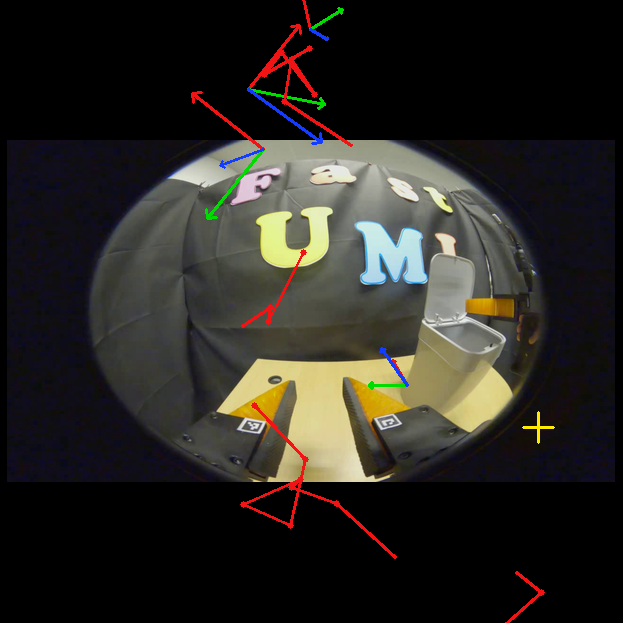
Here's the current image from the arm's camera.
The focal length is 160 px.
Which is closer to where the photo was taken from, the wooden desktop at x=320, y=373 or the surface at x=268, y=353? the wooden desktop at x=320, y=373
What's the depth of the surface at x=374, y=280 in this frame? 0.616 m
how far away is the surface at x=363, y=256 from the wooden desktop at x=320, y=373 0.614 m
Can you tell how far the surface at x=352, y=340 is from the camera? 0.706 m
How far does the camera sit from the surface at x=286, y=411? 0.091 m
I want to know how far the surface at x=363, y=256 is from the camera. 0.589 m
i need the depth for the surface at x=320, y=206 0.535 m
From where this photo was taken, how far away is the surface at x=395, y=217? 0.526 m
